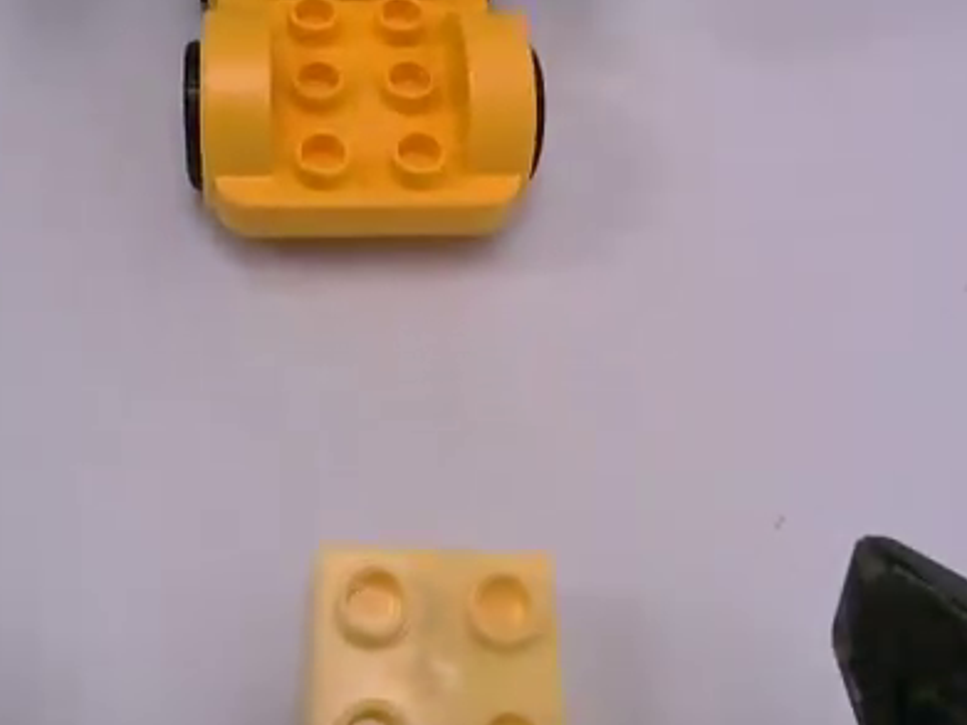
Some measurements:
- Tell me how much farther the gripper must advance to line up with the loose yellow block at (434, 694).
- Roughly 0.5 inches.
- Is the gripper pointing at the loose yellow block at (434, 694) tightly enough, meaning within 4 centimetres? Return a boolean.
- True
